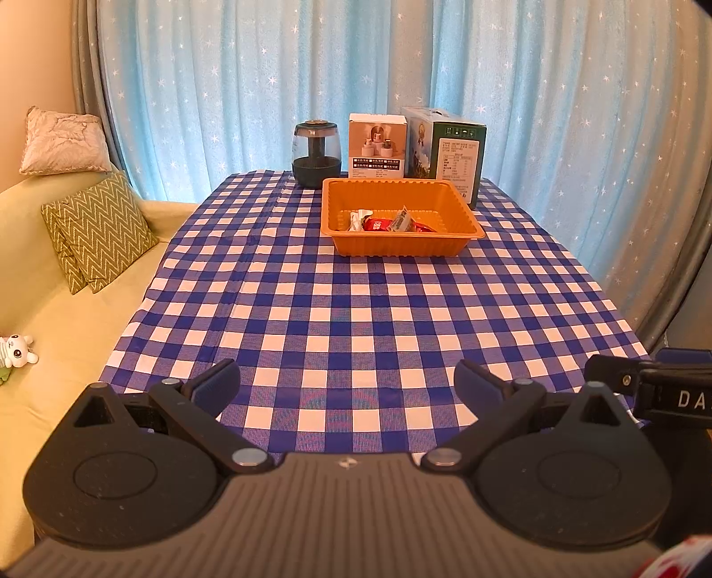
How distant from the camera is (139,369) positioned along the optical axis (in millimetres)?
356

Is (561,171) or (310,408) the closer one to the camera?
(310,408)

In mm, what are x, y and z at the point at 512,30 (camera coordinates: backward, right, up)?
(-645, 467, 709)

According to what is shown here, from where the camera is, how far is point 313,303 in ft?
1.56

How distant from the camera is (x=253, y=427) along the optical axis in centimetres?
31.3

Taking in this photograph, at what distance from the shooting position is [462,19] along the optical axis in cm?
71.7

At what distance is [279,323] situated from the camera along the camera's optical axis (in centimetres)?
44.0

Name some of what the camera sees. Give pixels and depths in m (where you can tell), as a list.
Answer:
- tabletop [356, 311]: 0.462 m
- zigzag cushion [100, 231]: 0.998 m
- sofa [53, 320]
- green box [445, 154]: 0.653 m
- dark round jar [316, 154]: 0.802 m
- snacks [387, 221]: 0.607 m

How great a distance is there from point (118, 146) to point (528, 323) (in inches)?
66.06

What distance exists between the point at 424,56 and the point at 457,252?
1.966 feet

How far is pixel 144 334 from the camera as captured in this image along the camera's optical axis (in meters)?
0.41

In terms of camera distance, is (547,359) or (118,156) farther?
(118,156)

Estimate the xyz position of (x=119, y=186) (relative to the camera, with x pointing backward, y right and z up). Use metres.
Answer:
(-1.096, -0.943, 0.390)

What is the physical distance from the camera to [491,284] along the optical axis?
51.3 cm

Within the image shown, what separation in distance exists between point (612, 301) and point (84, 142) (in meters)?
2.36

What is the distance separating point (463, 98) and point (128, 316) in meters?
1.25

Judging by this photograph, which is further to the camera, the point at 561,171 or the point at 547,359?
the point at 561,171

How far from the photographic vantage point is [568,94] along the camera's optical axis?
2.384ft
